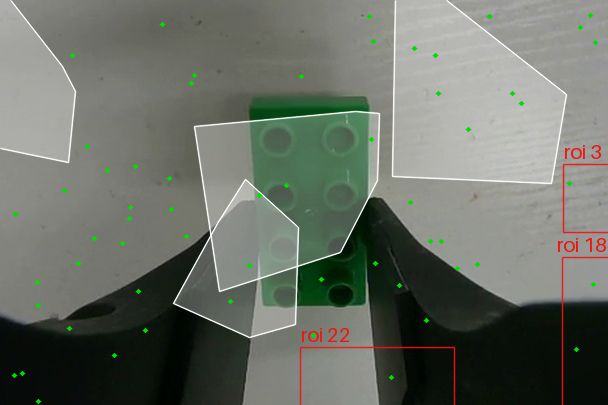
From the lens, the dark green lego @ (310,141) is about 13.4cm away.
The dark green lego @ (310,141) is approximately 3.0cm in width.
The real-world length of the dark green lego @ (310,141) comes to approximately 6.2cm.
